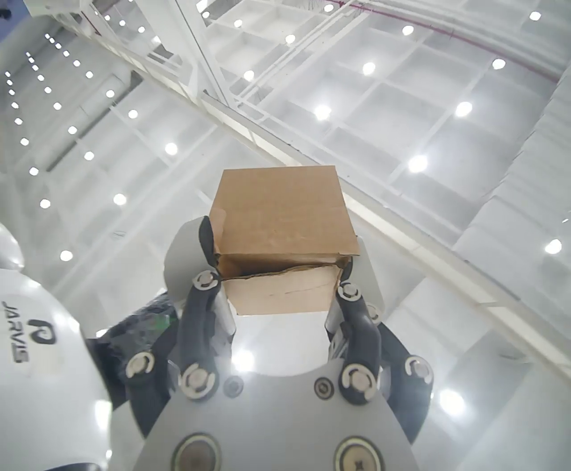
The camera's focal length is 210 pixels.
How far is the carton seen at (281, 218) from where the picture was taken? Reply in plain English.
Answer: Its depth is about 0.12 m.
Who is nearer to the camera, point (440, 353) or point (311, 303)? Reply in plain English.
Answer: That would be point (311, 303).
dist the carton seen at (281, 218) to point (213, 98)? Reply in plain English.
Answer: Somewhere around 7.63 m.
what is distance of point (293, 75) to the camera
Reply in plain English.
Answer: The depth is 5.78 m.
